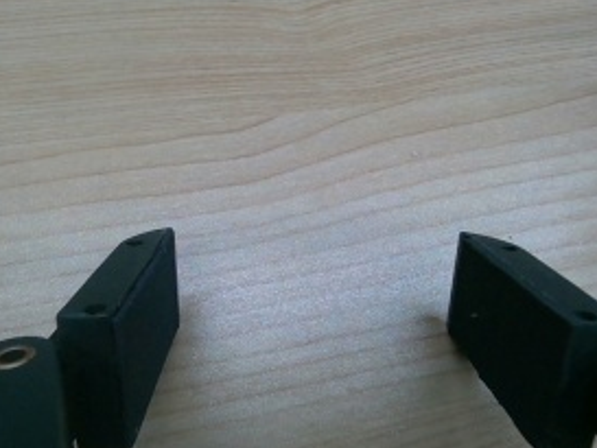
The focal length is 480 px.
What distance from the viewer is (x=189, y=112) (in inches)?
5.52

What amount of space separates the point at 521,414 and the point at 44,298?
0.332 feet

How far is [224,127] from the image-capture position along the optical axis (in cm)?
13.8

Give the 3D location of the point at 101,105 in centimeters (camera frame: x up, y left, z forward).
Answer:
(3.5, 5.9, 14.0)

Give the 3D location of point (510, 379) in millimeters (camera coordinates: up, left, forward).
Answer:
(-25, -34, 77)

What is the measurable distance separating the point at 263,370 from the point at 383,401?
0.027m

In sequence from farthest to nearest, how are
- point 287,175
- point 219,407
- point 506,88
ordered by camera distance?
point 506,88 → point 287,175 → point 219,407

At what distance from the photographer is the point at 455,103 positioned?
0.148 m

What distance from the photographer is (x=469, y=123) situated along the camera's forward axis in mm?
145

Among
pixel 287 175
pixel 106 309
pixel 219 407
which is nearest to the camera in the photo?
pixel 106 309

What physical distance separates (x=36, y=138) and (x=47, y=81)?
23 mm

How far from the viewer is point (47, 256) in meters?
0.114

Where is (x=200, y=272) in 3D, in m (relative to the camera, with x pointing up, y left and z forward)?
(-0.012, 0.024, 0.115)

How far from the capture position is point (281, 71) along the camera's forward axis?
0.151 m

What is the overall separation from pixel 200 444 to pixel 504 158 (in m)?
0.110

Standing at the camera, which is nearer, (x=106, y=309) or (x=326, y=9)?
(x=106, y=309)

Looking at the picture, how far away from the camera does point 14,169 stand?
12.6 centimetres

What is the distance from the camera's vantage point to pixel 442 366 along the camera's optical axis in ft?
0.351

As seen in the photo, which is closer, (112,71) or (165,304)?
(165,304)

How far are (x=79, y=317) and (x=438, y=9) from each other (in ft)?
0.525

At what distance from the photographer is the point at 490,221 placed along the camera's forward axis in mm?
127

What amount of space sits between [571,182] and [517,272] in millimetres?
73

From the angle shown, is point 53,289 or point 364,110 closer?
point 53,289
